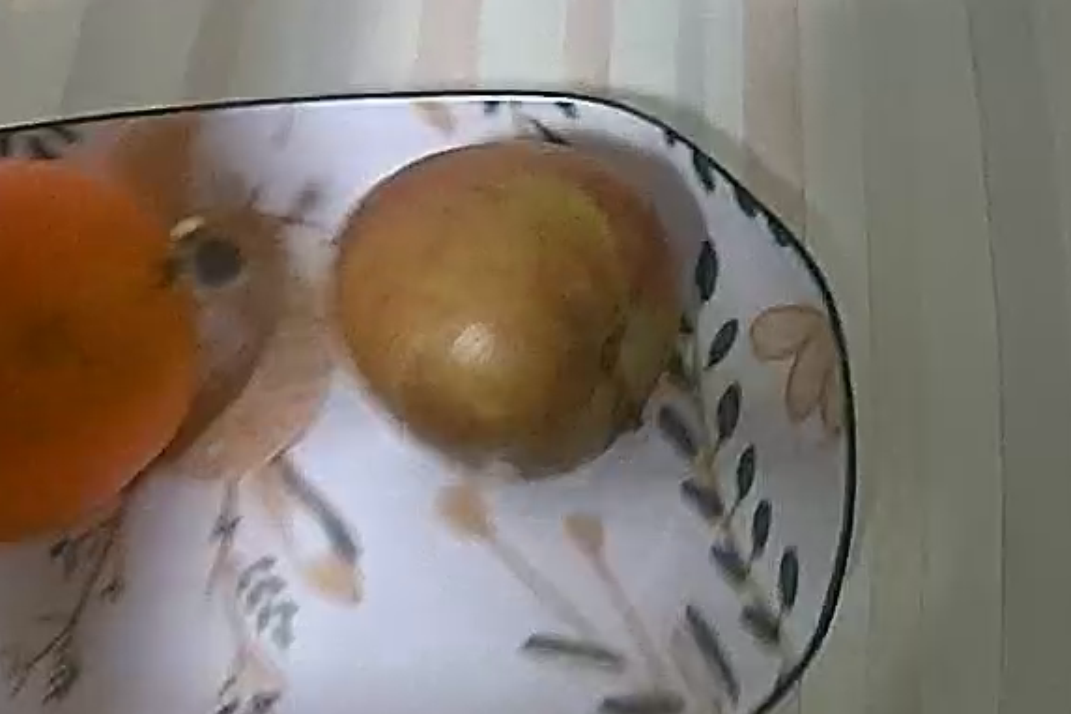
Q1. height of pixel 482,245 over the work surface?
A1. 6.8 cm.

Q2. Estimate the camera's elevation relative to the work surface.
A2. 25.1 cm.

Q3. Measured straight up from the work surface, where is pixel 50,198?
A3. 7.6 cm.

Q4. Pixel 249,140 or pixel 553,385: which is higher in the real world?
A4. Pixel 553,385.

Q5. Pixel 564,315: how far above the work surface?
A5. 6.3 cm.

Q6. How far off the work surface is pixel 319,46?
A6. 0.0 cm.

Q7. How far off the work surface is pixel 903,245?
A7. 0.0 cm.

